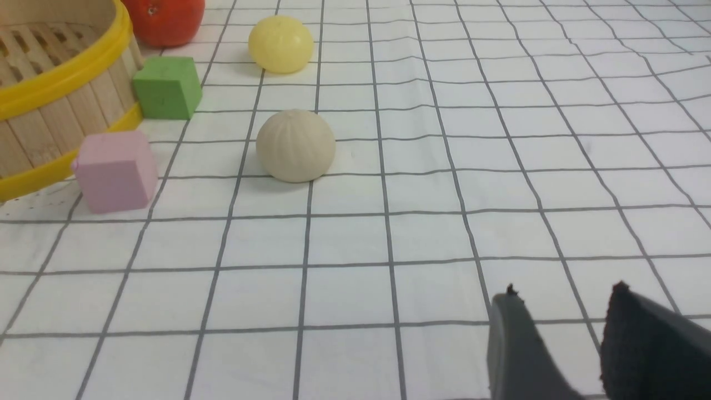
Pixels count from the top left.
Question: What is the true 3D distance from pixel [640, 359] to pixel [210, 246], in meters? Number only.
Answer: 0.243

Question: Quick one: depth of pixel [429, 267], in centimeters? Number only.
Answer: 27.9

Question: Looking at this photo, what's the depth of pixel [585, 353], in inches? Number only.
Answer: 9.4

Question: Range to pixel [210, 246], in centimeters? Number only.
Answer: 29.1

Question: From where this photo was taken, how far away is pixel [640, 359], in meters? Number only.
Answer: 0.093

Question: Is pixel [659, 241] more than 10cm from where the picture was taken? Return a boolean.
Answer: true

